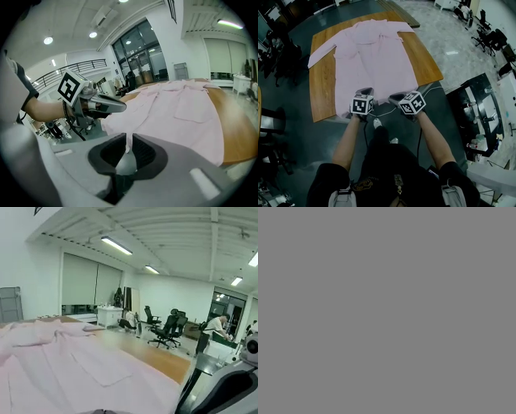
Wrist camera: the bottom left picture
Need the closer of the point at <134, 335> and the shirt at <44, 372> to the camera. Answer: The shirt at <44, 372>
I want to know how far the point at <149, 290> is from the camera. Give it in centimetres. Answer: About 689.5 cm
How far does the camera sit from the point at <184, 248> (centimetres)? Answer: About 351.9 cm
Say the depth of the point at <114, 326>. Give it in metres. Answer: About 5.031 m
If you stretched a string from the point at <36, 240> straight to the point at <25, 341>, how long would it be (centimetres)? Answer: About 395.4 cm
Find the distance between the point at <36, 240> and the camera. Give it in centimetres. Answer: About 295.1 cm
